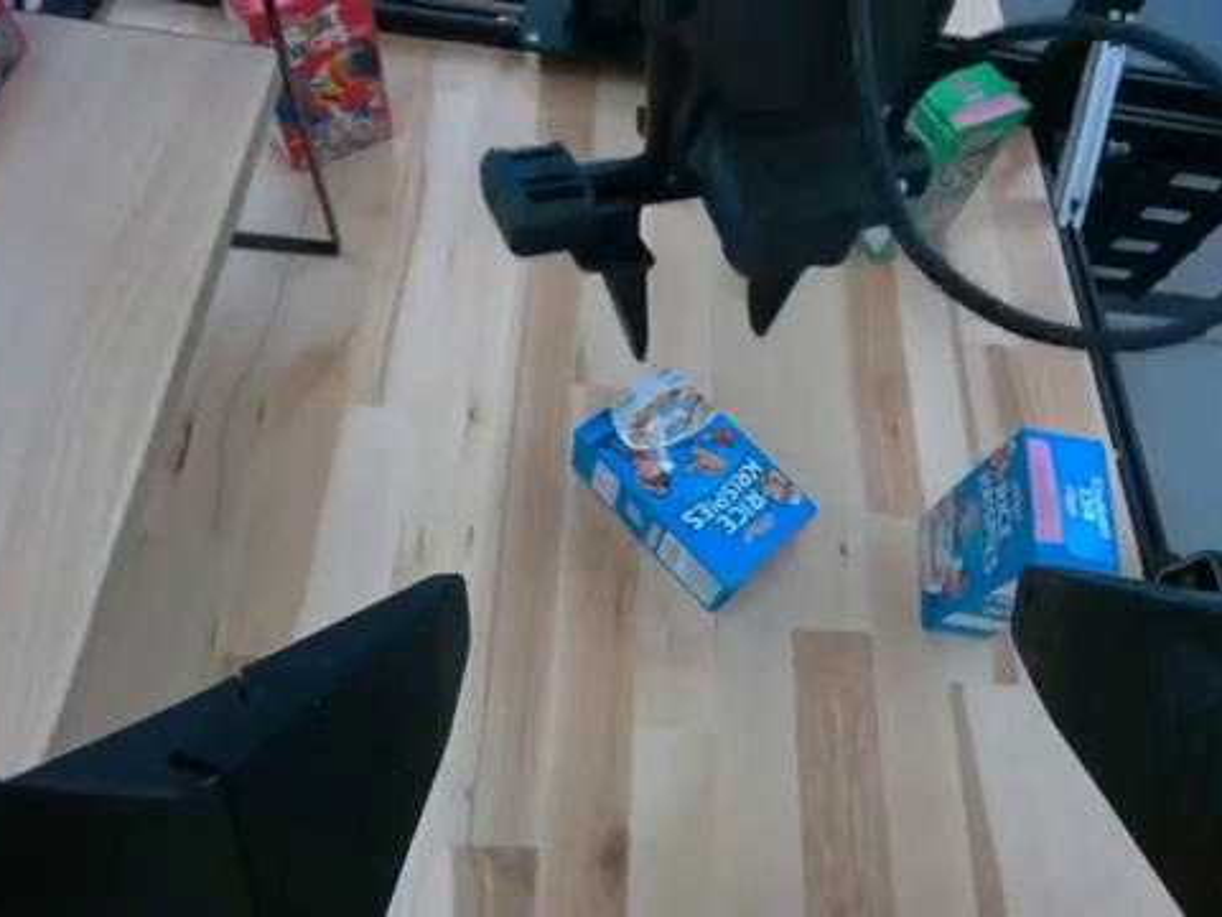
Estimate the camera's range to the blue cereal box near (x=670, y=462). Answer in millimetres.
Roughly 453 mm from the viewpoint.

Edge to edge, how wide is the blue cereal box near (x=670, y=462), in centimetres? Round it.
Roughly 8 cm.

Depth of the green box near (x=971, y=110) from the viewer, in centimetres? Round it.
About 51 cm.

